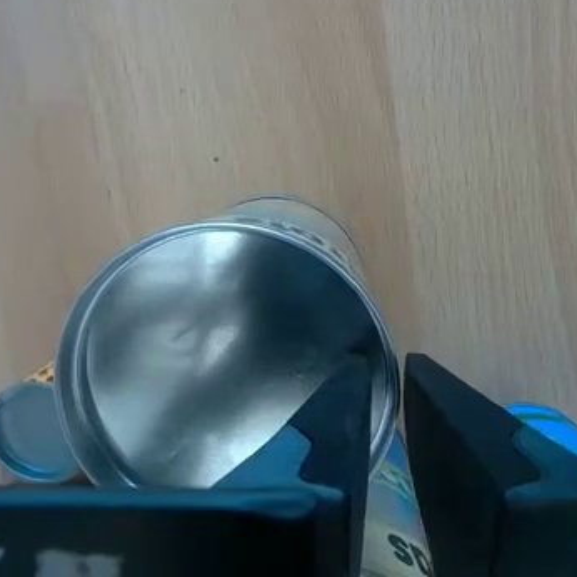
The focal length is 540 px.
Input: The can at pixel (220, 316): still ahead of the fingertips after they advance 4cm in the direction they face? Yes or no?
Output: no
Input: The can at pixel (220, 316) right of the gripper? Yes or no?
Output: no
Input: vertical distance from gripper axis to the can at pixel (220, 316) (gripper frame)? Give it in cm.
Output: up: 0.5cm
